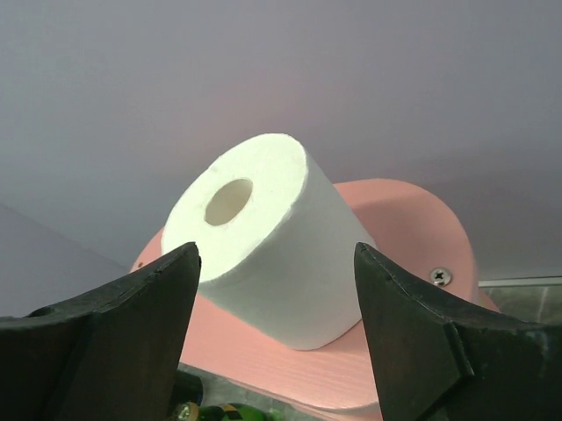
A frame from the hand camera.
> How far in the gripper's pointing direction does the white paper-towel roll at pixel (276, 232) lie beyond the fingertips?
15 mm in the pointing direction.
